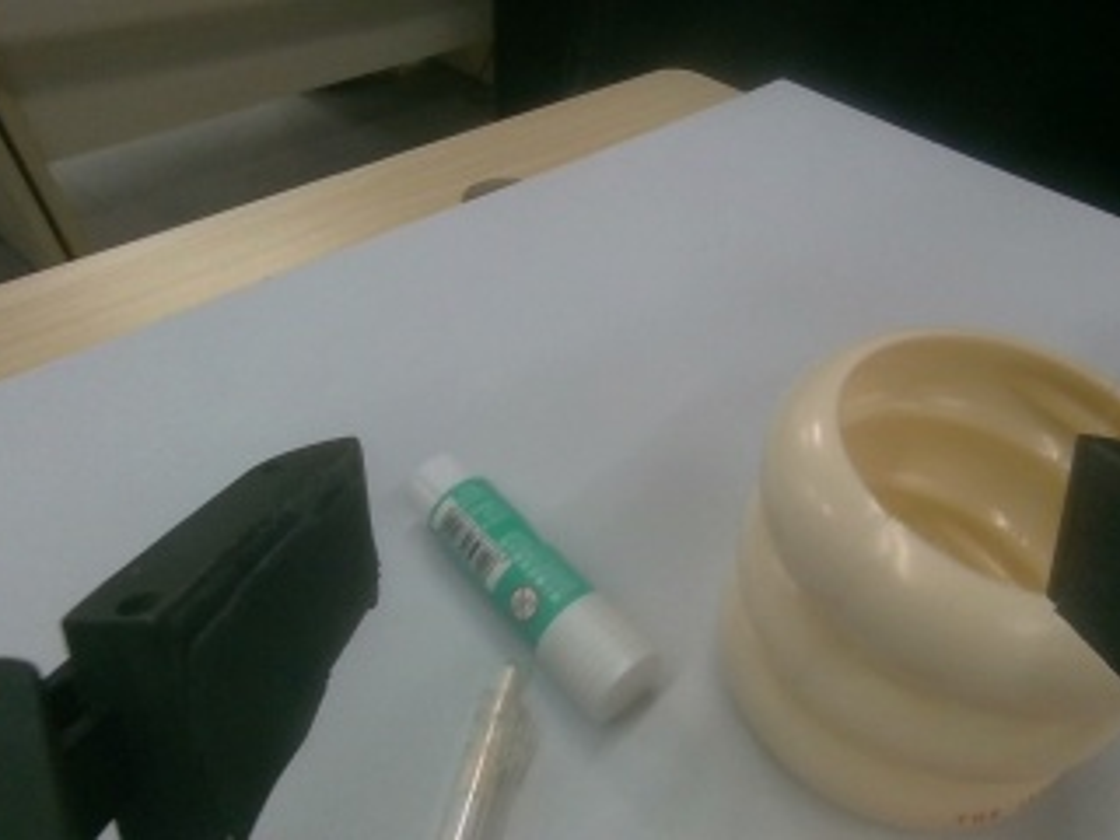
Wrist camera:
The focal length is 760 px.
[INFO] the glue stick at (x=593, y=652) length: 9.7cm
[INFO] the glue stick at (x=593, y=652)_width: 2.3cm
